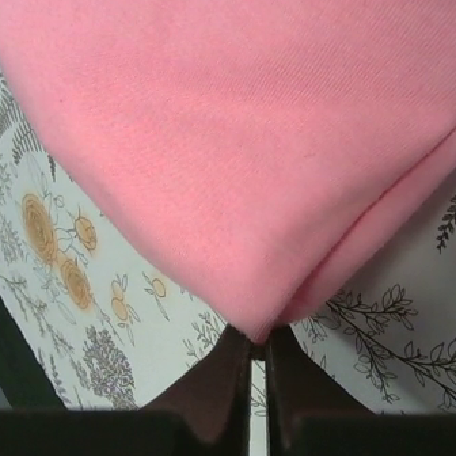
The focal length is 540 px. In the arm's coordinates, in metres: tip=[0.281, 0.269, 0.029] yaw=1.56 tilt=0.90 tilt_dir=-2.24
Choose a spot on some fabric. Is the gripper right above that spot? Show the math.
Fabric: pixel (335, 59)
Going straight down, the gripper lands at: (298, 299)
Gap right in the image ≈ 0.030 m
Gap up in the image ≈ 0.068 m
Image right, in the arm's axes = (cos(yaw), sin(yaw)) = (cos(1.56), sin(1.56)) = (0.011, 1.000)
Image up, in the arm's axes = (-sin(yaw), cos(yaw)) = (-1.000, 0.011)
Move = gap right × image right + gap up × image up = 0.030 × (0.011, 1.000) + 0.068 × (-1.000, 0.011) = (-0.068, 0.031) m
New position = tip + move = (0.281, 0.269) + (-0.068, 0.031) = (0.213, 0.300) m
Length of the move = √((-0.068)² + 0.031²) = 0.075 m
Lined up (within 0.02 m)? 0.075 ≥ 0.02, so no
